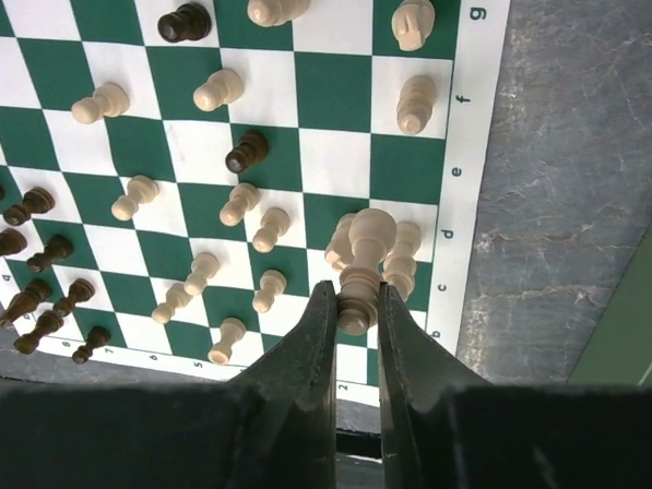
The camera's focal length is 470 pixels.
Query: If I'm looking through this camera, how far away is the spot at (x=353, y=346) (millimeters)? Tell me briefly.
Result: It's roughly 316 millimetres from the lens.
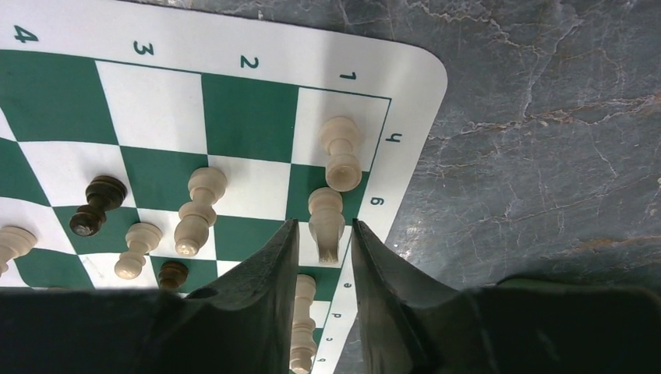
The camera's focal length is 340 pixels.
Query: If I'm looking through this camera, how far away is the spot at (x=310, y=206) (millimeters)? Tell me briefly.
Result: It's roughly 162 millimetres from the lens.
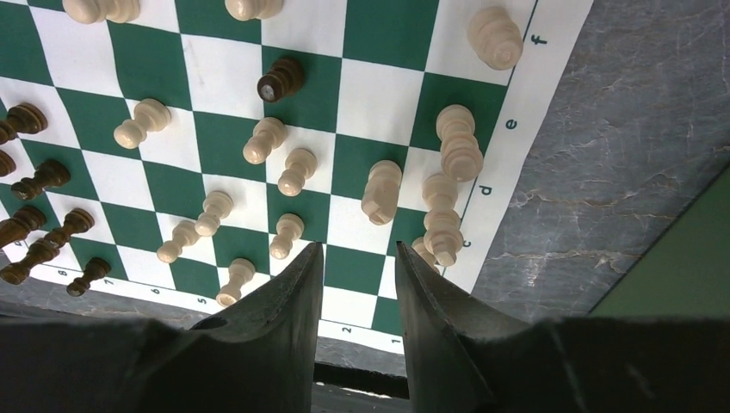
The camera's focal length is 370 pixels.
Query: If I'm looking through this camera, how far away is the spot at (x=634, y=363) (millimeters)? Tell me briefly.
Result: It's roughly 32 millimetres from the lens.
